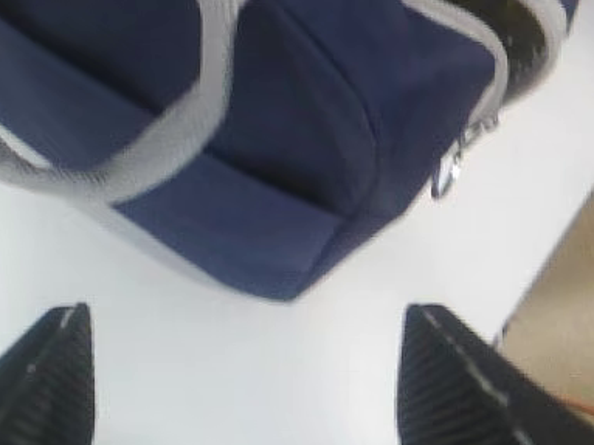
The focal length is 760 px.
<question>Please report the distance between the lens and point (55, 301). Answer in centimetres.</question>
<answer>~27.4 cm</answer>
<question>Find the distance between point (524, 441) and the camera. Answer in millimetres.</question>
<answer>~83 mm</answer>
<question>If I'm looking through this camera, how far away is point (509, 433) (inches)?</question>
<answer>~3.3 in</answer>
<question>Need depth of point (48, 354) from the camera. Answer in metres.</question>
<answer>~0.098 m</answer>
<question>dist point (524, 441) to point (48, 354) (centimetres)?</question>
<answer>~5.7 cm</answer>
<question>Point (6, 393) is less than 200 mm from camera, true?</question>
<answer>yep</answer>
